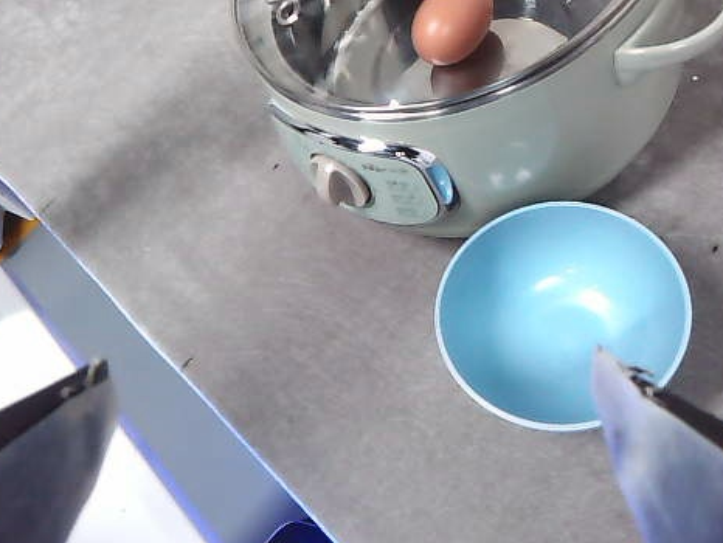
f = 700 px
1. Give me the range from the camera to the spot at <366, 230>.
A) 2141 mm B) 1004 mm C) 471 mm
C)
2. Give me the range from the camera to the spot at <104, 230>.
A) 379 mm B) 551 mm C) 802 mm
B)
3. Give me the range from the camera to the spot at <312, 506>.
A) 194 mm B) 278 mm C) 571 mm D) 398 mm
D)
